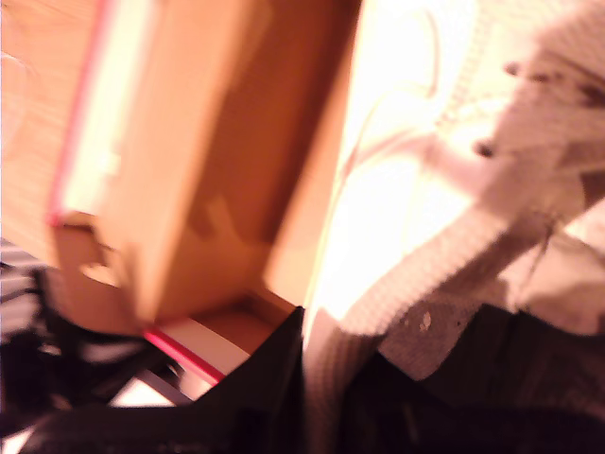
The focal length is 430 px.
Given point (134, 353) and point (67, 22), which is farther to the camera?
point (67, 22)

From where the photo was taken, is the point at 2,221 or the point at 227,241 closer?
the point at 227,241

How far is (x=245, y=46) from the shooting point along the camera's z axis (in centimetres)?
28.0

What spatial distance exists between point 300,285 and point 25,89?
46.1 cm

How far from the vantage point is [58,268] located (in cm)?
36.7

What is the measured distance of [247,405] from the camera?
0.255 ft

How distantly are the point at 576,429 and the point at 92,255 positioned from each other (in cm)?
41.4

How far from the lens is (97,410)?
57mm

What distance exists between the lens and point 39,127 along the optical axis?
1.757 ft

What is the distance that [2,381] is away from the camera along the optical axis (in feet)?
0.927

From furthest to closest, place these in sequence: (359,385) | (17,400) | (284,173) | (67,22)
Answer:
(67,22)
(284,173)
(17,400)
(359,385)

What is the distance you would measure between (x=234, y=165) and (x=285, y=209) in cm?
7.5

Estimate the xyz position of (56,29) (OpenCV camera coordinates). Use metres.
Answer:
(-0.309, -0.242, 0.528)

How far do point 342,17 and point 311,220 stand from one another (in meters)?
0.164

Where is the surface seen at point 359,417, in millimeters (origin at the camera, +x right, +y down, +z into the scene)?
(10, 35, 80)

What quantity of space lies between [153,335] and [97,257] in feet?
0.412

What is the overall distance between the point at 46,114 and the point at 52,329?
329 mm

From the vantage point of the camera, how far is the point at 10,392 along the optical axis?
280mm

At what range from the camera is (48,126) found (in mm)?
527

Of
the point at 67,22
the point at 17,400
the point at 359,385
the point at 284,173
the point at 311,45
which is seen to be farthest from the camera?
the point at 67,22

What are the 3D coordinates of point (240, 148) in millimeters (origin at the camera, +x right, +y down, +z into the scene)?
(-49, -58, 313)

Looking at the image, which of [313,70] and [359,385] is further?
[313,70]

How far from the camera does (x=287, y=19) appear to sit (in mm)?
296
